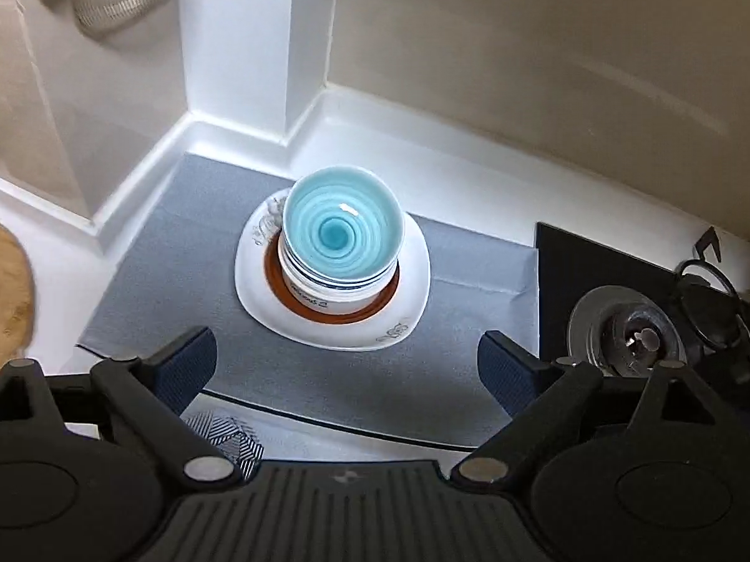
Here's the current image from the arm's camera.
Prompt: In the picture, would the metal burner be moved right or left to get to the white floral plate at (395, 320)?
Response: left

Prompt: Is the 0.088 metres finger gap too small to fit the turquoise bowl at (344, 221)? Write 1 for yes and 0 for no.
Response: 1

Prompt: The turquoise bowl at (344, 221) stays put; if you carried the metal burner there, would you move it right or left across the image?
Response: left

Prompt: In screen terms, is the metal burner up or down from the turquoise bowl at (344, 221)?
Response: down

